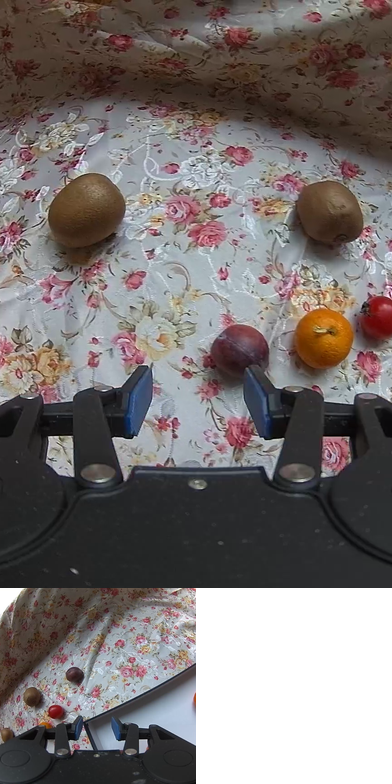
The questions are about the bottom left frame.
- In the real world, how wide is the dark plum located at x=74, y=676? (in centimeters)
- Roughly 4.3 centimeters
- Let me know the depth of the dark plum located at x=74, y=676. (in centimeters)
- Roughly 25.6 centimeters
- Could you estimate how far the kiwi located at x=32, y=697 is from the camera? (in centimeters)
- Roughly 26.8 centimeters
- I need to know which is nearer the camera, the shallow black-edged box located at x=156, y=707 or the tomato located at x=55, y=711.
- The shallow black-edged box
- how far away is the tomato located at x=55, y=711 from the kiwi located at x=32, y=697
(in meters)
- Roughly 0.082 meters
